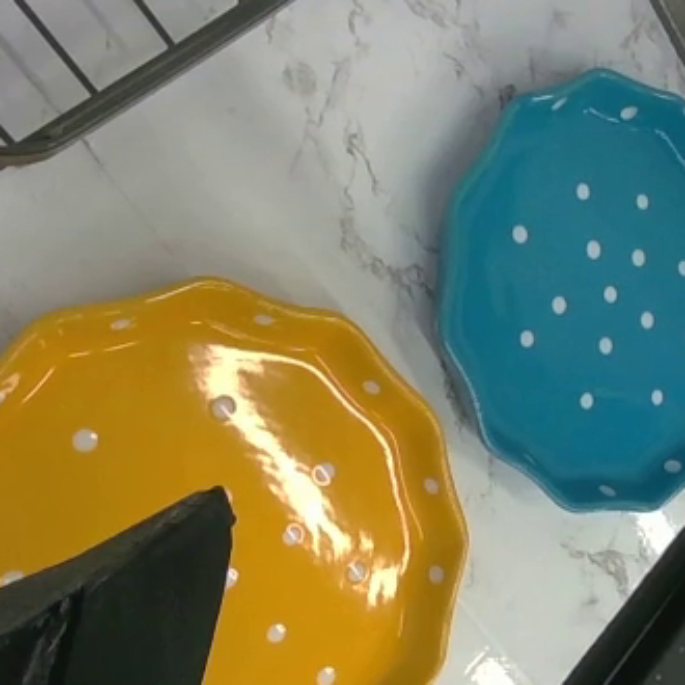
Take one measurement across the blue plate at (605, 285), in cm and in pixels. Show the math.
Physical size ≈ 19.3 cm
Edge pixels: (605, 69), (605, 509)
Apparent size = 509 − 69 = 440 px
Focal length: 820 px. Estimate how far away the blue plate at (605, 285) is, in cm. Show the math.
Distance from the camera = focal length × physical size / apparent size = 820 × 19.3 / 440 = 36.0 cm
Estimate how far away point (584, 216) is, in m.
0.369
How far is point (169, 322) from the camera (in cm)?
26.7
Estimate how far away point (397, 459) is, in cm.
31.9
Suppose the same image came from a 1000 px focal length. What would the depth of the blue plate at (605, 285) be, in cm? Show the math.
Distance from the camera = focal length × physical size / apparent size = 1000 × 19.3 / 440 = 43.9 cm
